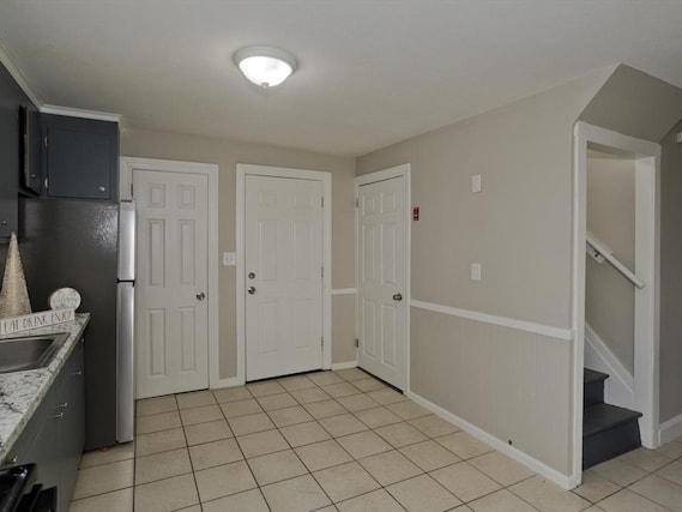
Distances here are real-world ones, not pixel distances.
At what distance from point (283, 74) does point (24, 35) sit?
3.89ft

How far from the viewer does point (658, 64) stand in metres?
2.08

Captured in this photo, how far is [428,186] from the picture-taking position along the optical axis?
336cm

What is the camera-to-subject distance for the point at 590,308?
126 inches

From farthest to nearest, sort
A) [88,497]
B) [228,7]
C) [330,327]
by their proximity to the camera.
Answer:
[330,327] > [88,497] > [228,7]

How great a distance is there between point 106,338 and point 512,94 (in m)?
2.99

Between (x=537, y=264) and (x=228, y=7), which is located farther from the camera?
(x=537, y=264)

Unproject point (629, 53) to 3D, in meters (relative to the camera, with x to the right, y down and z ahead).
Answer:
(1.41, -0.99, 1.96)

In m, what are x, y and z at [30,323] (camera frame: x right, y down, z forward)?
(-1.62, 0.35, 2.13)

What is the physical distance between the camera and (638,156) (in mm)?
2698

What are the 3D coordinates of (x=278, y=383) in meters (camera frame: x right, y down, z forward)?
(-0.60, 1.23, 3.93)

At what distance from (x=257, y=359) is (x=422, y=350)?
63.0 inches

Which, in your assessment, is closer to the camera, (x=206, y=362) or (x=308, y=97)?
(x=308, y=97)

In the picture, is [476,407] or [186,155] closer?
[476,407]

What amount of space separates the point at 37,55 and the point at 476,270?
113 inches

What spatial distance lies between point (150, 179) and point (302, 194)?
1.39 m

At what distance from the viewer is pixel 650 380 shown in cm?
273

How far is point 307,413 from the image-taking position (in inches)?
128

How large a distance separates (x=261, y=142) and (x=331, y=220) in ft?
3.43

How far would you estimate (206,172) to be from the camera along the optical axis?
12.0 feet

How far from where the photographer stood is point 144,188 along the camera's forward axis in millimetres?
3448

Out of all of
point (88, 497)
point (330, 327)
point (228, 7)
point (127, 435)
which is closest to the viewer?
point (228, 7)

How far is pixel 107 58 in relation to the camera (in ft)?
6.91
